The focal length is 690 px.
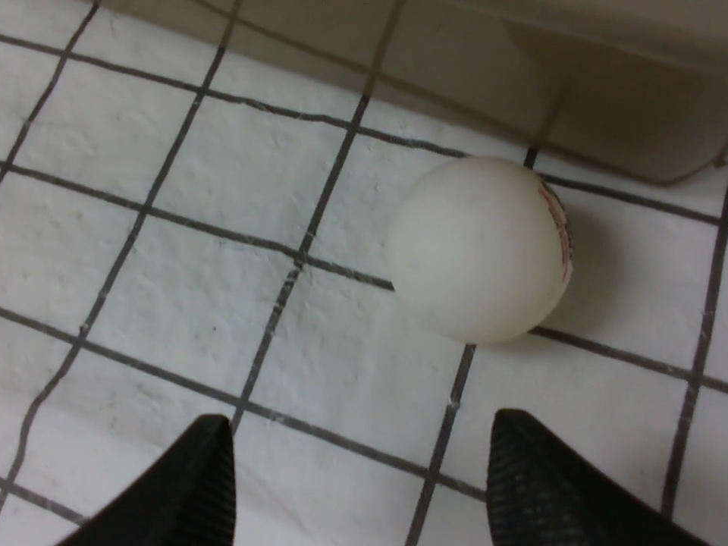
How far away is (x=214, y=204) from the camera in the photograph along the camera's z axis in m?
0.187

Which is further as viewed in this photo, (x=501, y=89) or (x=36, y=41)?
(x=36, y=41)

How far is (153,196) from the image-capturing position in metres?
0.190

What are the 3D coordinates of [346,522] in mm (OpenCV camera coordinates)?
(-4, 56, 153)

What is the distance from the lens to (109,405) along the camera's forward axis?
6.64 inches

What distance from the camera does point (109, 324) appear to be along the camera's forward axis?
177 mm

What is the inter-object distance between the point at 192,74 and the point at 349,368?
4.03 inches

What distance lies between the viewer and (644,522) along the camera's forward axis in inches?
3.19

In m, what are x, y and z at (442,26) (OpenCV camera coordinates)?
(0.015, -0.047, 0.134)

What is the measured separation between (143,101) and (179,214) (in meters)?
0.041

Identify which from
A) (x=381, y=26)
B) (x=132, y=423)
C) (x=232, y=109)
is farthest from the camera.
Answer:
(x=232, y=109)

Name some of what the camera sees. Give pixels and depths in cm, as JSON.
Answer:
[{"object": "white checkered tablecloth", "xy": [64, 228], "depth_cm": 18.9}, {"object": "box", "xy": [594, 84], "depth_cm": 13.3}]

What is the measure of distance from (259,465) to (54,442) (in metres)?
0.052

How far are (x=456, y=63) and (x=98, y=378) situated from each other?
11.5cm

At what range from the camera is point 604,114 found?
14.6 centimetres

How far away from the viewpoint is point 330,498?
0.510ft

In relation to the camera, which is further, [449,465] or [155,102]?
[155,102]

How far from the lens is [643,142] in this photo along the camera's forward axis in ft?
0.496
